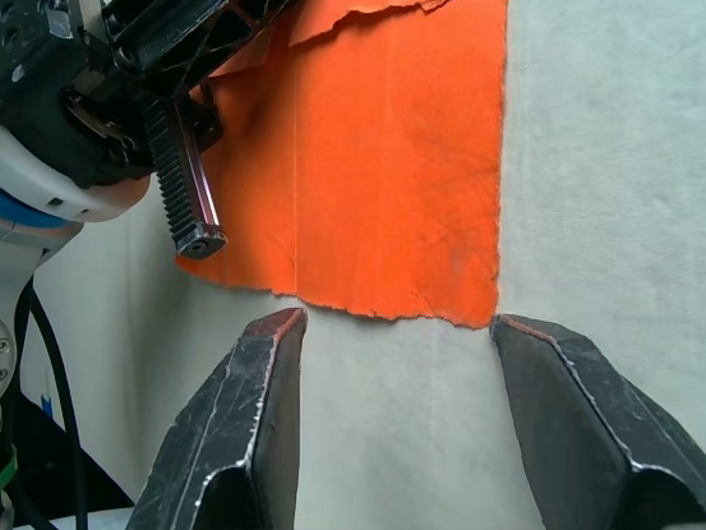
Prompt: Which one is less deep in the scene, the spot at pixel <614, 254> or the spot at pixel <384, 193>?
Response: the spot at pixel <614, 254>

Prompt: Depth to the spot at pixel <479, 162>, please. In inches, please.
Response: about 4.3 inches

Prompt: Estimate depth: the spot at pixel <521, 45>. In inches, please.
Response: about 3.9 inches

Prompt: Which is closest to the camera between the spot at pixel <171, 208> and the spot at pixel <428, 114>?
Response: the spot at pixel <428, 114>

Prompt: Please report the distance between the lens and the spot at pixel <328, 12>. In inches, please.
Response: about 5.4 inches

